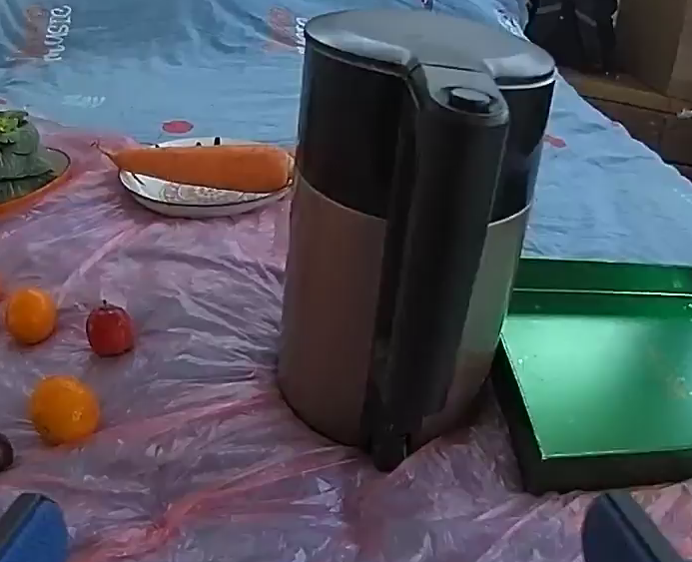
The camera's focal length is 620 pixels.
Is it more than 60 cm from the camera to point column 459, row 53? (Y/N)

N

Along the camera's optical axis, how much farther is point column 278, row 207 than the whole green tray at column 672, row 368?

14.8 cm

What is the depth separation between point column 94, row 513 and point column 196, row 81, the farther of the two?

65.0 cm

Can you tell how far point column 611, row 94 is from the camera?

161.3 cm

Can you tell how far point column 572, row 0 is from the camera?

162.2 cm

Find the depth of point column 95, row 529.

28.6 cm

